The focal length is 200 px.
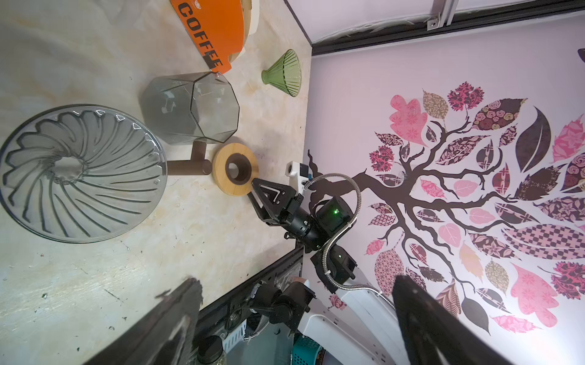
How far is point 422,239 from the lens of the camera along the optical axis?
25.54 inches

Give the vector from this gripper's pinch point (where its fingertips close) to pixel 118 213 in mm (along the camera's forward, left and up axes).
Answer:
(107, 175, 14)

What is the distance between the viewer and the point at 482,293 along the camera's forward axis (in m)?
0.581

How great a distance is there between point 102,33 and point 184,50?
0.343ft

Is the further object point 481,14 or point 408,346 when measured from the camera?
point 481,14

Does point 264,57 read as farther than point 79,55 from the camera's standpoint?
Yes

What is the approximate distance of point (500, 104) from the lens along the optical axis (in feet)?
1.890

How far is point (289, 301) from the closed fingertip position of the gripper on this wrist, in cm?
42.4

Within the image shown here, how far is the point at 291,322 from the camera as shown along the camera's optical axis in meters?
0.439

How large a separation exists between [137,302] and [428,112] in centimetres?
82.1

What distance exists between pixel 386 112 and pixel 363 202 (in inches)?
11.99

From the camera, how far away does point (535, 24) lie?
21.66 inches

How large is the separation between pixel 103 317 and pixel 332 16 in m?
0.870

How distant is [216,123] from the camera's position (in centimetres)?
26.9

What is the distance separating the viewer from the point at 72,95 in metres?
0.215

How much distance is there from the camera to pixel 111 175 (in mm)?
214

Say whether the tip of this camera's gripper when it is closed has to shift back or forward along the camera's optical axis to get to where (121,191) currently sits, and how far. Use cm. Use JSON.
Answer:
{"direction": "forward", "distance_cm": 11.7}

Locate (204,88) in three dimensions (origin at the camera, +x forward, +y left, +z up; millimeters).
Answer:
(248, 111, 97)

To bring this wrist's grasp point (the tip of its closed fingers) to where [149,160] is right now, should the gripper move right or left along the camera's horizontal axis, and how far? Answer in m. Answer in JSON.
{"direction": "left", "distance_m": 0.156}

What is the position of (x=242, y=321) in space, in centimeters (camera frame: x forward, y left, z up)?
(48.3, 12.6, -32.7)

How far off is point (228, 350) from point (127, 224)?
409 mm

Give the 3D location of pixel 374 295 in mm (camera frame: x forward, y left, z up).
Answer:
(385, -147, -215)

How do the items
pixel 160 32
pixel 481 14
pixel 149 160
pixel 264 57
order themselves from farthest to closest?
1. pixel 481 14
2. pixel 264 57
3. pixel 160 32
4. pixel 149 160

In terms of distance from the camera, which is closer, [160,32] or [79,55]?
[79,55]

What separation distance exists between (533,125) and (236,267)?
83.9cm

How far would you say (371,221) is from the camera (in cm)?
71.7

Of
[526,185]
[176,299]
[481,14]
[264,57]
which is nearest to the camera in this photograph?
[176,299]
